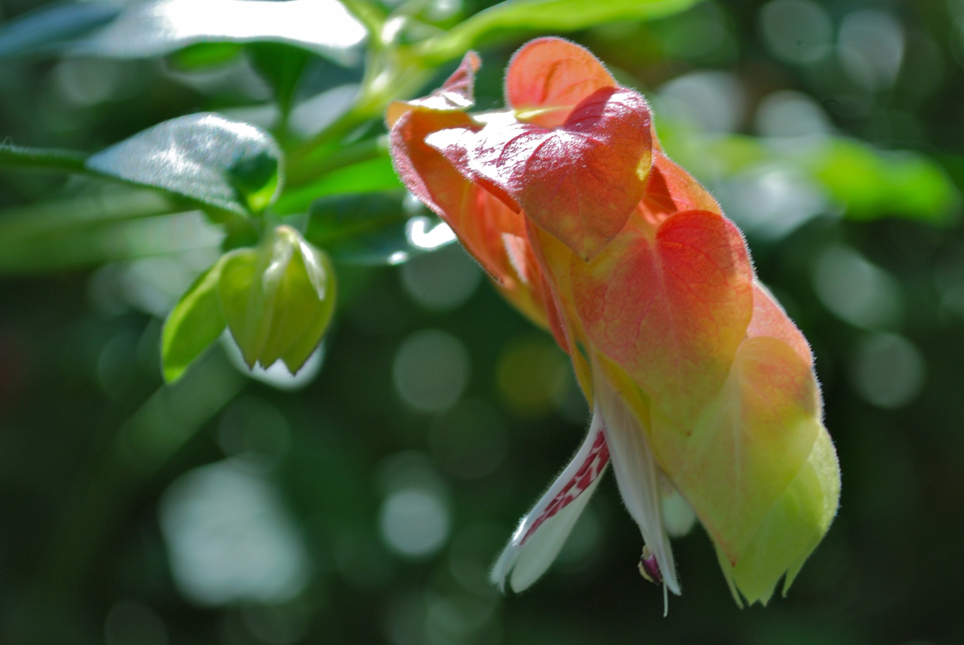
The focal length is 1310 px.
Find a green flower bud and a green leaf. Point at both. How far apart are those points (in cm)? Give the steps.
Green flower bud: pixel (278, 299), depth ≈ 14.0 cm
Green leaf: pixel (201, 161), depth ≈ 14.1 cm
Offset across the image ≈ 1.7 cm
Depth offset = 14.1 − 14.0 = 0.1 cm
Straight-line distance = √(offset across the image² + depth offset²) = √(1.7² + 0.1²) = 1.7 cm
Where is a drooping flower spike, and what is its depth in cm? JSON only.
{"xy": [631, 315], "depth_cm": 12.3}
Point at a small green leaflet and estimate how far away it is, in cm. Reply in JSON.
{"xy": [192, 324], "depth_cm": 14.8}
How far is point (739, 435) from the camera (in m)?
0.123
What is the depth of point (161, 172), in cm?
13.9
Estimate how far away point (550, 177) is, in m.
0.121
